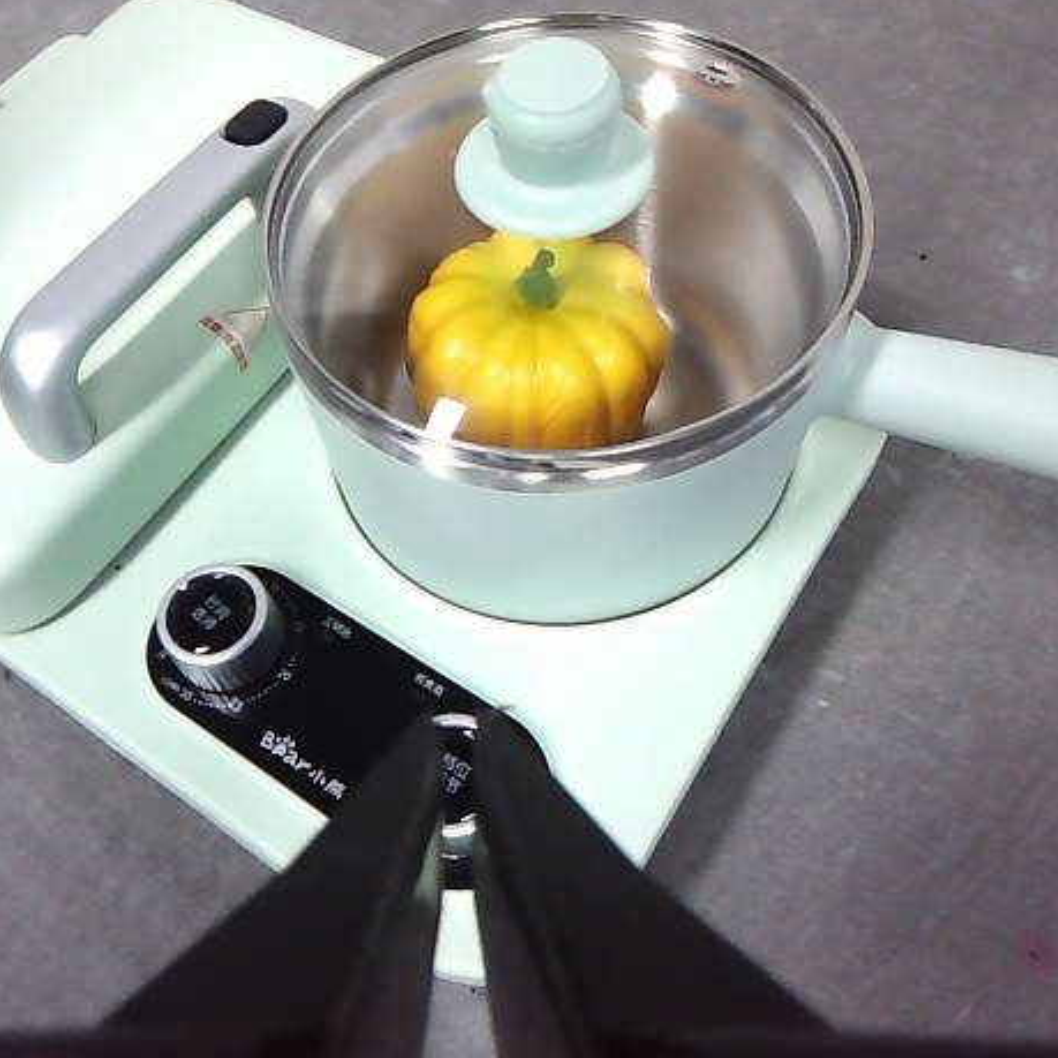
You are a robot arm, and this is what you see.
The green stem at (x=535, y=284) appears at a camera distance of 309 mm.
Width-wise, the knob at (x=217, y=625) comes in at 37 mm.
